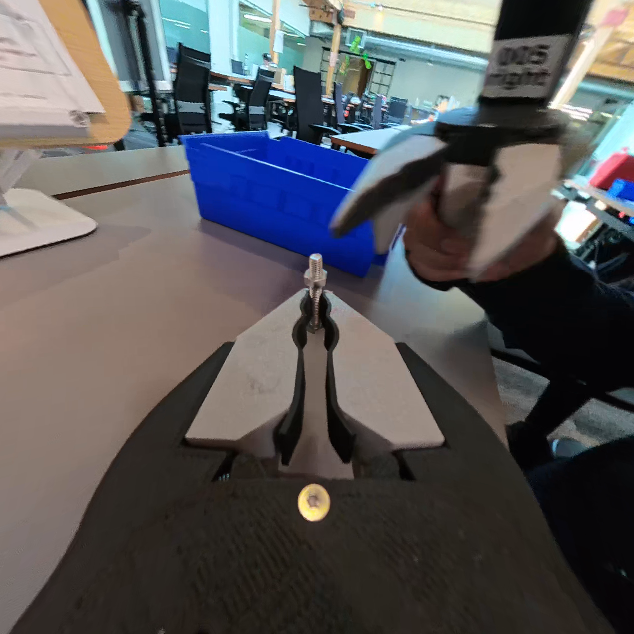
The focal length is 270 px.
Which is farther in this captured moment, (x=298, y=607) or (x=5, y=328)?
(x=5, y=328)

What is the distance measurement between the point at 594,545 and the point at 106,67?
24.65 inches

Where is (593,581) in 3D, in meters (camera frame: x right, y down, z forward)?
(0.203, 0.194, 0.195)

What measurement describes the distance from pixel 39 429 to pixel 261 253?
0.869 feet

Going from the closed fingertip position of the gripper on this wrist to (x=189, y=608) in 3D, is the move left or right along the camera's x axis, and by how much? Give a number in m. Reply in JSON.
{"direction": "left", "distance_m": 0.018}

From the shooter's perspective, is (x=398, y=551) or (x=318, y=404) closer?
(x=398, y=551)

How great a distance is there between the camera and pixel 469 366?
0.862ft

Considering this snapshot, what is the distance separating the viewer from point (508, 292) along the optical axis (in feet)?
0.822

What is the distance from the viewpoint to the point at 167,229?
35.9 centimetres

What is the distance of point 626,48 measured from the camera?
181.98 inches

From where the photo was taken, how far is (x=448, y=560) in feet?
0.141

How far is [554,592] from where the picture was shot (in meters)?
0.043

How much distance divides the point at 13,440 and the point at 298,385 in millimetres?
187

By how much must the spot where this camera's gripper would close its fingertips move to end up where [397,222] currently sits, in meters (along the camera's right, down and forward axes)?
(0.053, -0.047, 0.021)

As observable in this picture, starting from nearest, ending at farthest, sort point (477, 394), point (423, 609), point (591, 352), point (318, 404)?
point (423, 609) → point (318, 404) → point (477, 394) → point (591, 352)

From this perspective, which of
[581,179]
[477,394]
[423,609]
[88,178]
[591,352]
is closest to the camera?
[423,609]

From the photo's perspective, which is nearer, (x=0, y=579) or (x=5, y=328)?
(x=0, y=579)

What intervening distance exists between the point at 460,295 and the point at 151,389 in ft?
1.217

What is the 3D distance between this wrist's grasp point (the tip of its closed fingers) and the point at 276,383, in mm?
82

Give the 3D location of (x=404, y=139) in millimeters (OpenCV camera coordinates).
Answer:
(54, -109, 164)

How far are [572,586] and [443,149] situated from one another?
0.175 metres

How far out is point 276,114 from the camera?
4374 millimetres

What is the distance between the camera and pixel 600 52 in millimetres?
4804

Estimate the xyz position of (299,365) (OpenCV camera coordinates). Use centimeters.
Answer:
(-0.5, 1.6, 8.6)

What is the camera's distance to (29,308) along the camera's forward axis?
220 mm

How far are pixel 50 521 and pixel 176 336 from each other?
12.7 cm

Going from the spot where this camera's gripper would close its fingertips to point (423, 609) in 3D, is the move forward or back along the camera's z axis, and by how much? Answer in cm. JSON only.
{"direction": "back", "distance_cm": 11.4}
